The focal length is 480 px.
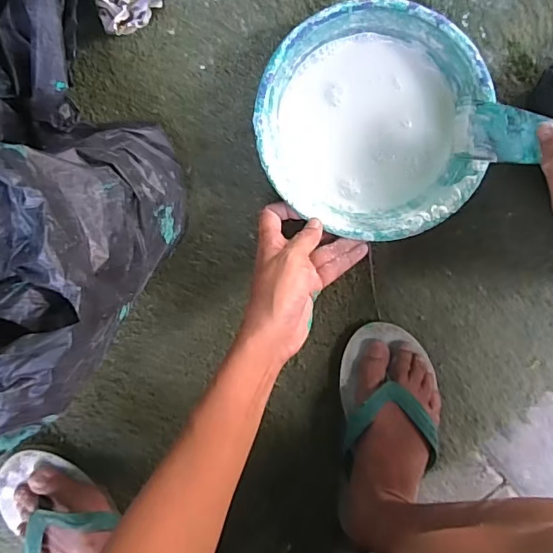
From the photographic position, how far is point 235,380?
1.156 ft

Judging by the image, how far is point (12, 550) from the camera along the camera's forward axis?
0.584 m

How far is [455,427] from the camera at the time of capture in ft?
1.782

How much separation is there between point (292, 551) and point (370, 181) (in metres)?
0.420

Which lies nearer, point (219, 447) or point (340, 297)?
point (219, 447)

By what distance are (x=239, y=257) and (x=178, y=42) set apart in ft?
0.712

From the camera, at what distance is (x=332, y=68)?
0.423 m

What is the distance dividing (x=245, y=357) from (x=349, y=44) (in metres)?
0.289

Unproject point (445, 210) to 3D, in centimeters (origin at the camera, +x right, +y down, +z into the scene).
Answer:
(14.8, -5.9, 41.4)

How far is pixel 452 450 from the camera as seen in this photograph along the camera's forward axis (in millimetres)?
550

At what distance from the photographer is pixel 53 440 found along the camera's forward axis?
54.2cm

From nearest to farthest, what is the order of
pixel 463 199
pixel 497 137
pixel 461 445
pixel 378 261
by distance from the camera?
pixel 497 137 → pixel 463 199 → pixel 378 261 → pixel 461 445

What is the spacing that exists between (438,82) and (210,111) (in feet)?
0.707

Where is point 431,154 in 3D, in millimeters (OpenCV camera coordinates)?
(145, -115, 437)

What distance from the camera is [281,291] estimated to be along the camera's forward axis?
1.187 ft

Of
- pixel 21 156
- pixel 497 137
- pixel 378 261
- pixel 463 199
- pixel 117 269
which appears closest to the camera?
pixel 21 156

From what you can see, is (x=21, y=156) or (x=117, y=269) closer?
(x=21, y=156)

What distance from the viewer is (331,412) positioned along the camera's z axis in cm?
52.9

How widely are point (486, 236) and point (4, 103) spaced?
446 mm

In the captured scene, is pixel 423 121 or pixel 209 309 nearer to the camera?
pixel 423 121

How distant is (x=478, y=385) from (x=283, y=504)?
24.7 centimetres

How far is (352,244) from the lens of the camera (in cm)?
42.3

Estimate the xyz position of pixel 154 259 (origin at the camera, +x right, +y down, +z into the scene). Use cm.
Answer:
(-10.6, -1.7, 42.9)
